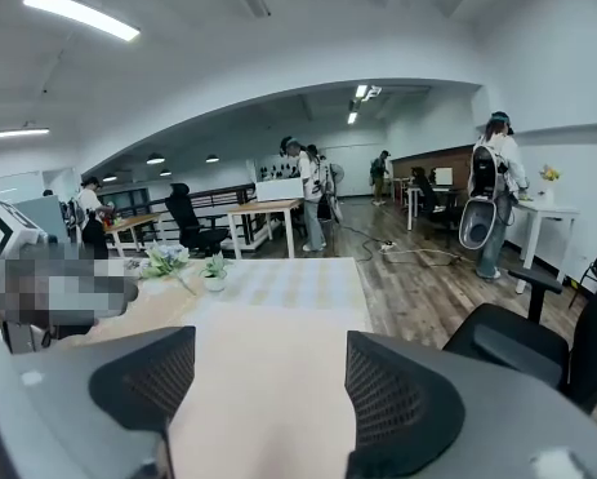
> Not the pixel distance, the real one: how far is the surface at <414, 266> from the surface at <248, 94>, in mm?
Somewhere around 2841mm.
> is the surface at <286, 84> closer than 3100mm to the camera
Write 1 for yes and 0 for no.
1
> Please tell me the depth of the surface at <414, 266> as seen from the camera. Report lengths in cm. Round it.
The camera is 199cm from the surface at <414, 266>.
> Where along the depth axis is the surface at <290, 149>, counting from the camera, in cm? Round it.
It's about 219cm away.
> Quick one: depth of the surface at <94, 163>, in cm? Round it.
280cm from the camera.
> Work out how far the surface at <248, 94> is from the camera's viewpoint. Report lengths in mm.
Around 2098mm.
